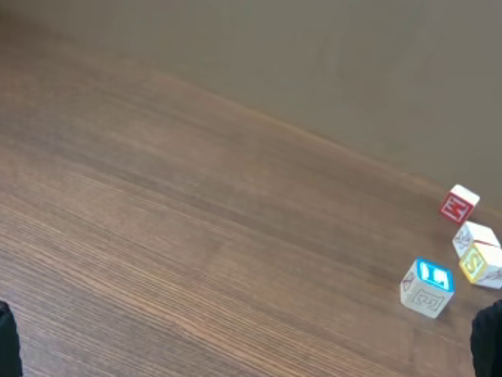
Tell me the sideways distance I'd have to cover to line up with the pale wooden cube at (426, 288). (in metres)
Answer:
Around 0.136 meters to the right.
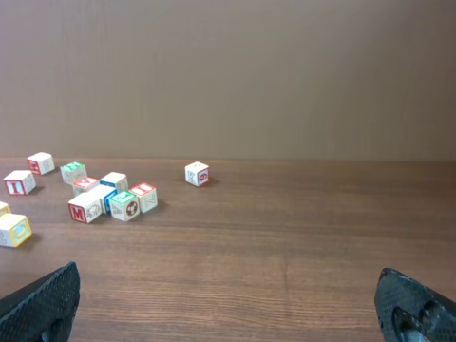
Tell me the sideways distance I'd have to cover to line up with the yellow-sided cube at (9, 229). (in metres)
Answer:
Around 0.269 meters to the left.
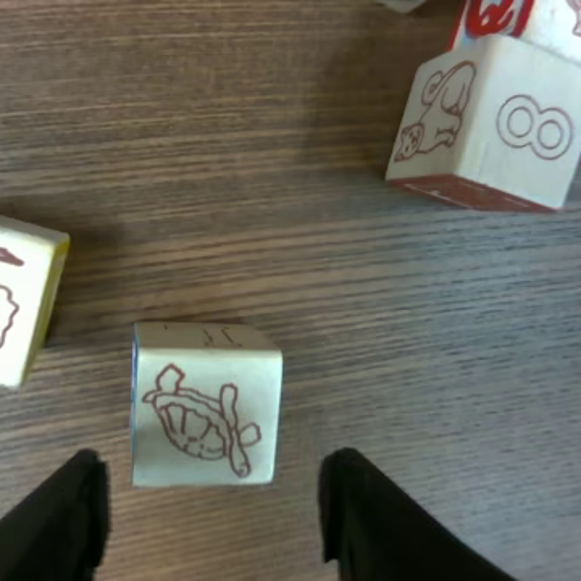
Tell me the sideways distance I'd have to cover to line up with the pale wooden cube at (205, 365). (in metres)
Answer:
Around 0.003 meters to the left.
